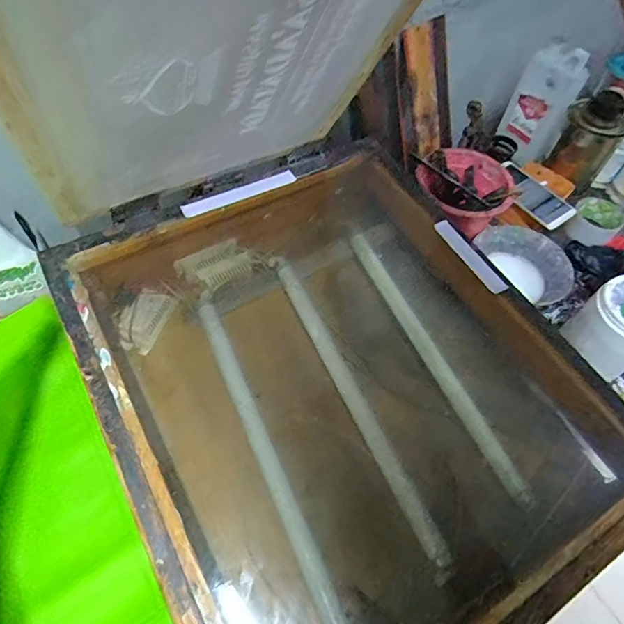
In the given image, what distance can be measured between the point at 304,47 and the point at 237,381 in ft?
1.253

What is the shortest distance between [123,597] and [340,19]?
0.597 meters

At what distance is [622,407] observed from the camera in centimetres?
50.6

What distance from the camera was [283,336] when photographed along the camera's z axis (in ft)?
2.224

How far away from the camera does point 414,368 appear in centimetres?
63.0

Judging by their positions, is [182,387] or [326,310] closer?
[182,387]

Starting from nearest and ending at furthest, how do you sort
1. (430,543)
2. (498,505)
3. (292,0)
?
(292,0)
(430,543)
(498,505)

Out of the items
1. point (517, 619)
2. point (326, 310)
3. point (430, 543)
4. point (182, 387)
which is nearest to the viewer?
point (517, 619)

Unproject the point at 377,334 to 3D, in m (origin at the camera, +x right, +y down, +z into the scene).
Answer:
(0.097, 0.034, 0.688)

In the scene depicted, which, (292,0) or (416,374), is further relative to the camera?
(416,374)

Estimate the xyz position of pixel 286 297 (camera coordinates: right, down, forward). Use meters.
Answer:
(-0.037, -0.021, 0.677)

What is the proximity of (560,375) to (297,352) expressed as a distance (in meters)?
0.340

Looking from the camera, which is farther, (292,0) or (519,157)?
(519,157)

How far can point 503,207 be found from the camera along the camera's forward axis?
2.238 feet

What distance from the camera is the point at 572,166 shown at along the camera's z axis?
2.961ft

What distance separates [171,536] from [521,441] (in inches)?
17.68

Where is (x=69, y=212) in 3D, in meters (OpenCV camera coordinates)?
(-0.264, -0.108, 0.505)

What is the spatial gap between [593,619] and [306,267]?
1151 millimetres

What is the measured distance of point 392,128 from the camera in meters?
0.796

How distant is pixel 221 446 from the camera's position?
0.599m

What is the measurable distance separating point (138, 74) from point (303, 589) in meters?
0.496

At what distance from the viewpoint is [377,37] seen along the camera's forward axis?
42.9 cm

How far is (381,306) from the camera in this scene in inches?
27.72
